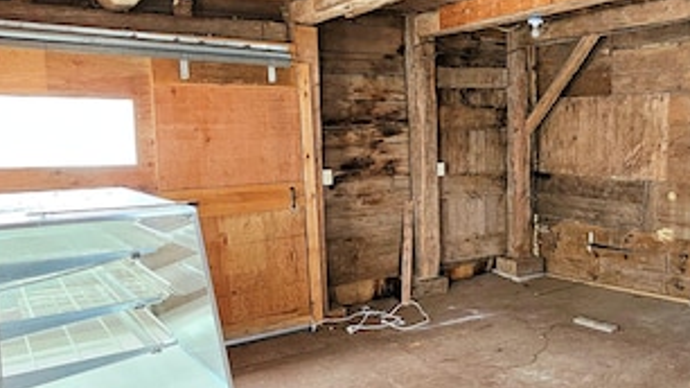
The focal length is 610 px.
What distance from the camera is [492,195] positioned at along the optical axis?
19.1 ft

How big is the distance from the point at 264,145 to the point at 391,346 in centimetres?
165

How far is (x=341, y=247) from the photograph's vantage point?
5126mm

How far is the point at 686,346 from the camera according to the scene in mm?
3681

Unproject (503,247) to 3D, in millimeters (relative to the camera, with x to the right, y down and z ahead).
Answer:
(1604, 531, 5945)

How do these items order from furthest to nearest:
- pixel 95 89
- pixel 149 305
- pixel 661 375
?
pixel 95 89 > pixel 661 375 > pixel 149 305

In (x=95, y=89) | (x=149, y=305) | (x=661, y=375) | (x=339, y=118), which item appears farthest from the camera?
(x=339, y=118)

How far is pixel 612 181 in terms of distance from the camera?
516 cm

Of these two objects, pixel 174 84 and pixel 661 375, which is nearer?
pixel 661 375

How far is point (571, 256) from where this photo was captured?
558 cm

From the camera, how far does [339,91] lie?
4.97 meters

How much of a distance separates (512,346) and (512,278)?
1.82m

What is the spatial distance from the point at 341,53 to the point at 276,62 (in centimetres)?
71

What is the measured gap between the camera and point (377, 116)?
16.9 feet

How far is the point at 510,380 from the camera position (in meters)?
3.43

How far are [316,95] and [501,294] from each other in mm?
2308

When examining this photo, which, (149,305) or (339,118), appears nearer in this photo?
(149,305)

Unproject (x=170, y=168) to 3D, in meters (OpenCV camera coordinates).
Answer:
(-1.06, -0.17, 4.27)

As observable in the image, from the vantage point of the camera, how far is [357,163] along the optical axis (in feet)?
16.8

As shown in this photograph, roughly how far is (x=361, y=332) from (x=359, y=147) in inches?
59.0

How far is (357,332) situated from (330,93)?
1851 mm

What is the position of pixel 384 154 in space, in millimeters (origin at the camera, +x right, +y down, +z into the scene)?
(364, -335, 5214)
